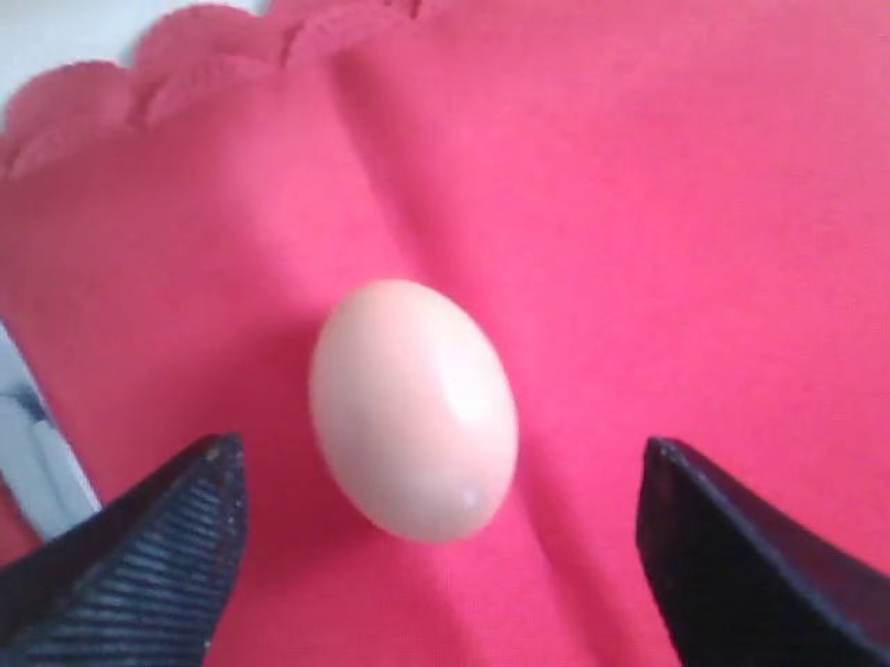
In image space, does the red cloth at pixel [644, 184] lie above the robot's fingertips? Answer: Yes
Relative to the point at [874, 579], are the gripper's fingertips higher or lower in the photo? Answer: Higher
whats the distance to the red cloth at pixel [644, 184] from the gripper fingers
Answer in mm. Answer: About 103 millimeters
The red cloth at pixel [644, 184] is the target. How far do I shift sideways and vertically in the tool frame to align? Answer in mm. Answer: 52 millimeters to the right, then 37 millimeters up
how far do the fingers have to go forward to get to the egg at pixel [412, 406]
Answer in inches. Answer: About 0.6 inches
